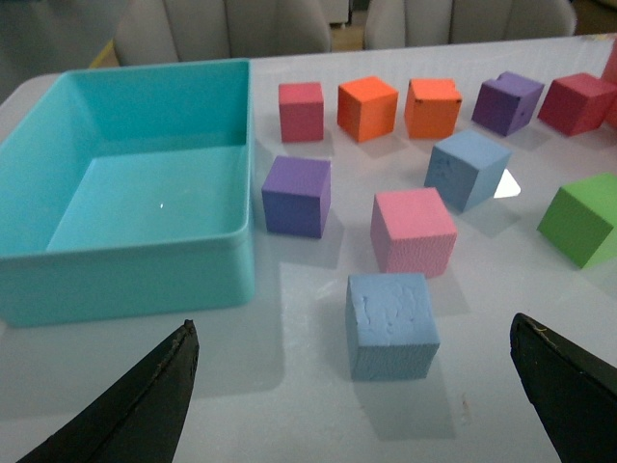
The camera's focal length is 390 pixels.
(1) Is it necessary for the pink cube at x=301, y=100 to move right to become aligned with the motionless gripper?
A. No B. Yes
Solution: B
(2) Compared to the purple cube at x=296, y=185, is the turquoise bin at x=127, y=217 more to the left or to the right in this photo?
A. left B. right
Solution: A
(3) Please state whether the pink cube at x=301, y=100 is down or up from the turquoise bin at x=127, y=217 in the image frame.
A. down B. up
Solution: B
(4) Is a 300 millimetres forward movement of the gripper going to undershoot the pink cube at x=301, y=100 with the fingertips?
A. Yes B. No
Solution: A
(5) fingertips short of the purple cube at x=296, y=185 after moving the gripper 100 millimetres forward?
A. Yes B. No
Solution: A
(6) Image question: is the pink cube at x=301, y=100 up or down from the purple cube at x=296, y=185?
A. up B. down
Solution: A
